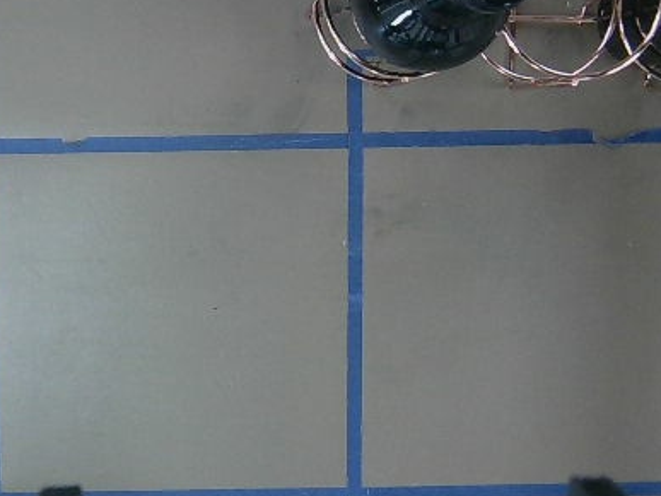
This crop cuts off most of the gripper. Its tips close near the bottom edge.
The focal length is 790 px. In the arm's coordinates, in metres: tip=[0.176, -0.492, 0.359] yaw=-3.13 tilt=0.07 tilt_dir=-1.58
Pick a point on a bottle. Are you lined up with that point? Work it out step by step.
Bottle: at (434, 17)
Where the gripper would land: (281, 272)
Error right in the image ≈ 0.063 m
Error up in the image ≈ 0.128 m
Image right, in the arm's axes = (cos(yaw), sin(yaw)) = (cos(-3.13), sin(-3.13)) = (-1.000, -0.012)
Image up, in the arm's axes = (-sin(yaw), cos(yaw)) = (0.012, -1.000)
Move = error right · image right + error up · image up = 0.063 · (-1.000, -0.012) + 0.128 · (0.012, -1.000) = (-0.061, -0.129) m
Target = tip + move = (0.176, -0.492) + (-0.061, -0.129) = (0.115, -0.621) m
Length of the move = √((-0.061)² + (-0.129)²) = 0.143 m
Lined up (within 0.02 m)? 0.143 ≥ 0.02, so no
